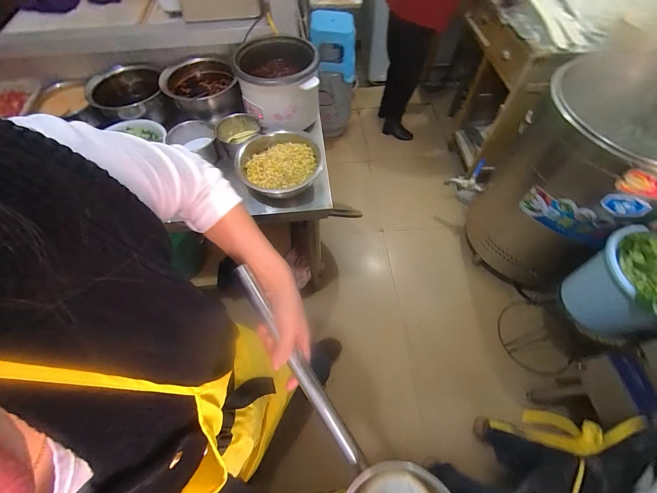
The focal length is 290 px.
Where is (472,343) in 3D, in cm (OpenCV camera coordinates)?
(75.7, 50.7, 154.6)

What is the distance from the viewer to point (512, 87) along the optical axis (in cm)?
146.5

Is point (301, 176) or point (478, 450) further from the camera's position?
point (478, 450)

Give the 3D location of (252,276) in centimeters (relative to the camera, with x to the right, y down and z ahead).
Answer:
(-10.7, 4.2, 41.4)

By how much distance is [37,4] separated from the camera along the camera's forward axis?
1.136m

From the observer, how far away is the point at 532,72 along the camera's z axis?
1.369 m

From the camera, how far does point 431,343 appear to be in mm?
1603

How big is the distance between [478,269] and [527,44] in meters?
1.135

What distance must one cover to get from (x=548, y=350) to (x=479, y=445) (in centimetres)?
55.7

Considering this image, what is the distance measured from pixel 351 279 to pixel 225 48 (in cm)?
132.0

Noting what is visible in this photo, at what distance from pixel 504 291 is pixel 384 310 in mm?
666

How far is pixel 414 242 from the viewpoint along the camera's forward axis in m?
1.824

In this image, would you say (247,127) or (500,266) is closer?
(247,127)

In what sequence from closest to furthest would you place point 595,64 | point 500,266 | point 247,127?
point 247,127 → point 595,64 → point 500,266

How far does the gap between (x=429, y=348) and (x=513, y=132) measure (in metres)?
1.187

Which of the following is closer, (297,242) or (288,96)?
(288,96)

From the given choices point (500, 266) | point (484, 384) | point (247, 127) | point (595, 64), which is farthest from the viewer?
point (500, 266)

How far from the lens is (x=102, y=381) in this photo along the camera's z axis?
0.628 feet

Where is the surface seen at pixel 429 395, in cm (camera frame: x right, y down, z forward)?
(50.3, 74.3, 147.5)

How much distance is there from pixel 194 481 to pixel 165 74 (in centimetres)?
123.8

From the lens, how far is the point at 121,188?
19.4cm

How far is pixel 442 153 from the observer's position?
2.155 metres

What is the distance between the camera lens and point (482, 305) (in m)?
1.629
